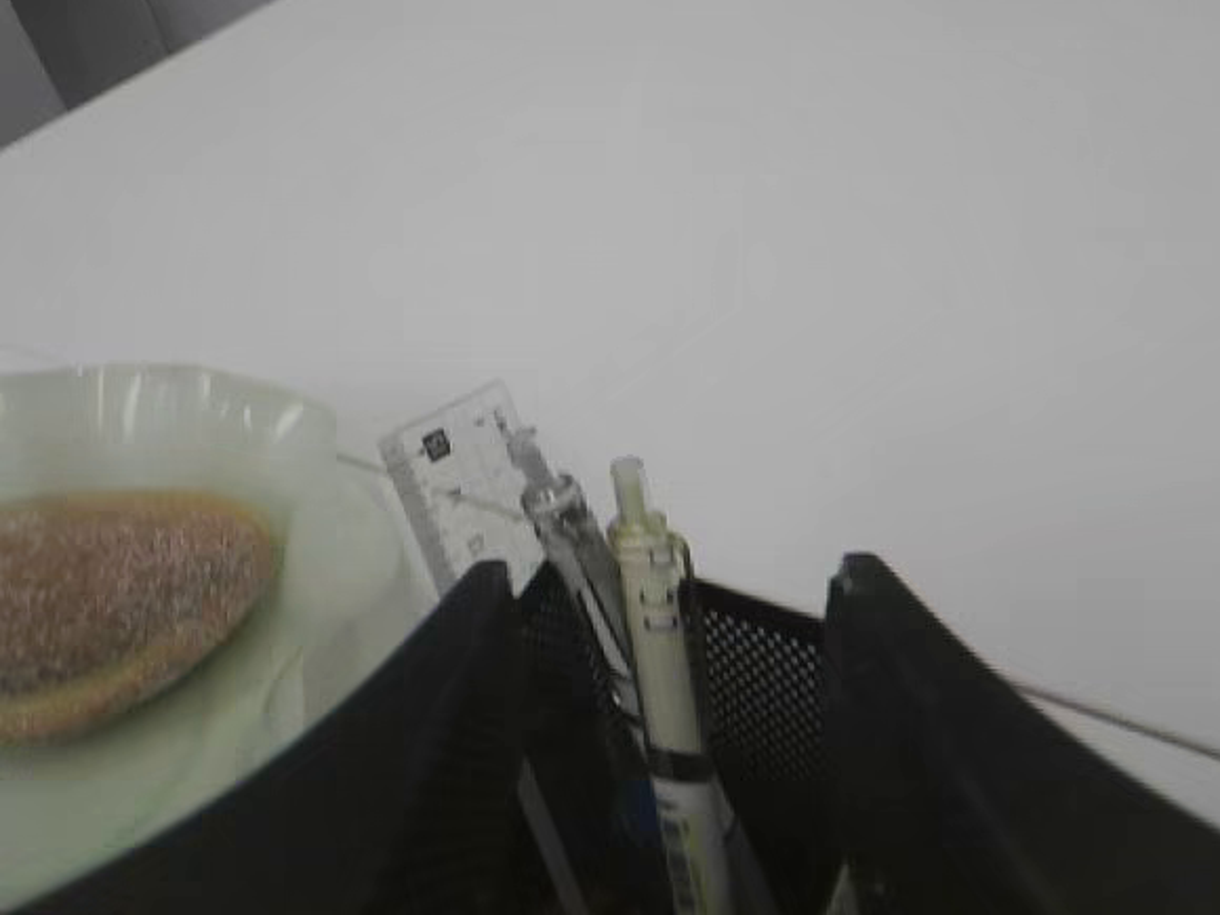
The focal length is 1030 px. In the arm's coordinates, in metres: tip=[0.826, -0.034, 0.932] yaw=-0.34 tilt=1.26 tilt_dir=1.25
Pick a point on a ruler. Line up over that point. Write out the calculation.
Ruler: at (468, 480)
Where the gripper would land: (696, 897)
Gap right in the image ≈ -0.036 m
Gap up in the image ≈ 0.052 m
Image right, in the arm's axes = (cos(yaw), sin(yaw)) = (cos(-0.34), sin(-0.34)) = (0.943, -0.333)
Image up, in the arm's axes = (-sin(yaw), cos(yaw)) = (0.333, 0.943)
Move = gap right · image right + gap up · image up = -0.036 · (0.943, -0.333) + 0.052 · (0.333, 0.943) = (-0.017, 0.061) m
Target = tip + move = (0.826, -0.034) + (-0.017, 0.061) = (0.809, 0.027) m
Distance to move = √((-0.017)² + 0.061²) = 0.063 m
Lined up to begin with (within 0.02 m)? 0.063 ≥ 0.02, so no
